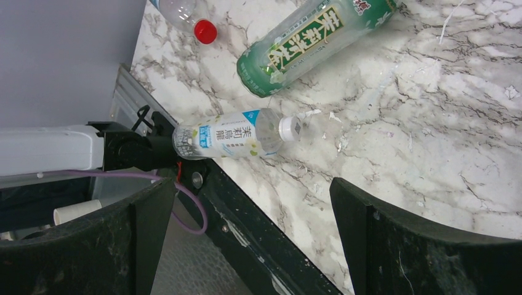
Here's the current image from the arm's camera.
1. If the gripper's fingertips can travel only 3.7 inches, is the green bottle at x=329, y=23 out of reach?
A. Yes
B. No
A
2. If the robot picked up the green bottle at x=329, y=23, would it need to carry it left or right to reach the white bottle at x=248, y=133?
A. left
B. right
A
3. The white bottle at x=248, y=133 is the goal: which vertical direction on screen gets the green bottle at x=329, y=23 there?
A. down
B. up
A
